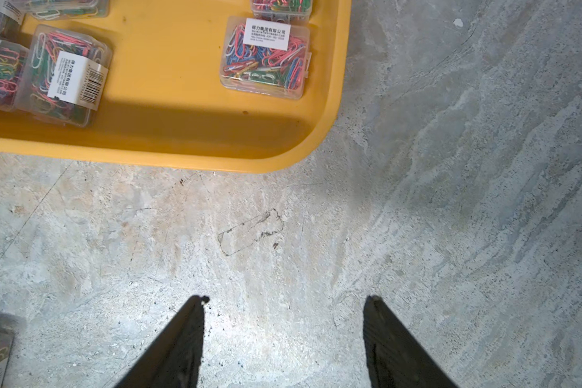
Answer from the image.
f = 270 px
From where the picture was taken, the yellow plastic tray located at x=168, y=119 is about 23.6 centimeters away.
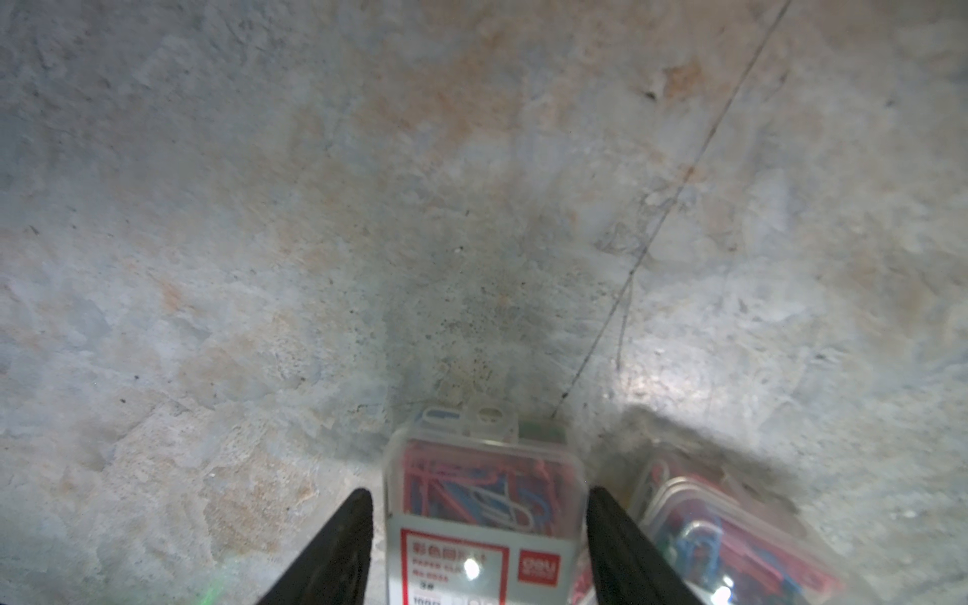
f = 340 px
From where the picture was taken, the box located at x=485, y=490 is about 9.1 centimeters away.
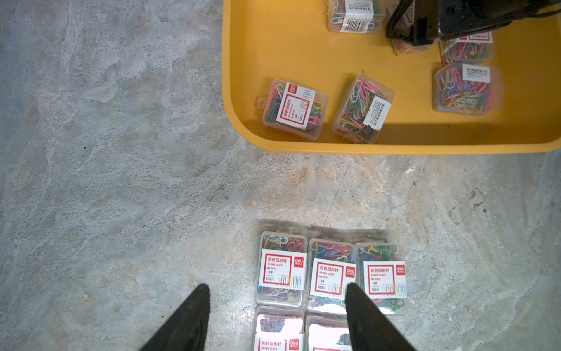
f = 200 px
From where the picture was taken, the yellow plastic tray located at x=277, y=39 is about 26.6 centimeters away.
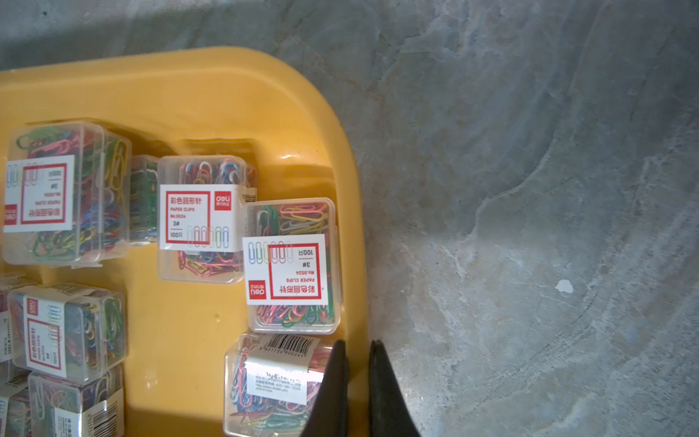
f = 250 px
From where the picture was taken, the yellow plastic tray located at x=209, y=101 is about 11.6 centimeters away.
